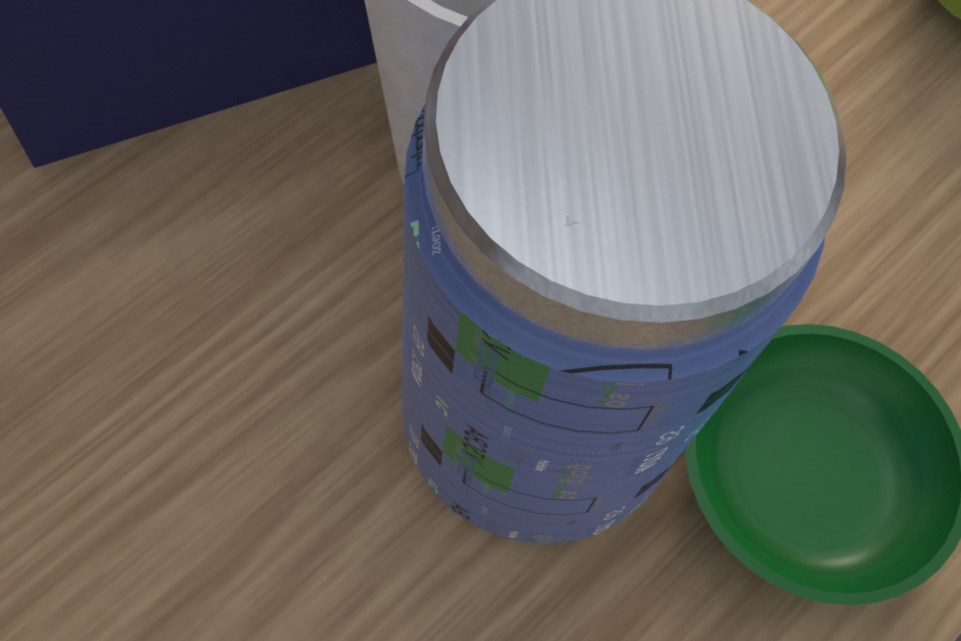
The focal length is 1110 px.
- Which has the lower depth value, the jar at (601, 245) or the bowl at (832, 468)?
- the jar
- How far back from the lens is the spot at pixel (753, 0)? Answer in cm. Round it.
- 39 cm
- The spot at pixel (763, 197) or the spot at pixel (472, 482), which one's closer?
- the spot at pixel (763, 197)
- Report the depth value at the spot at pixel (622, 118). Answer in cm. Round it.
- 19 cm
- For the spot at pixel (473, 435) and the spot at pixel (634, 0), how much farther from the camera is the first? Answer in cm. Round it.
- 4 cm
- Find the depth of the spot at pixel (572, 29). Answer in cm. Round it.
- 19 cm
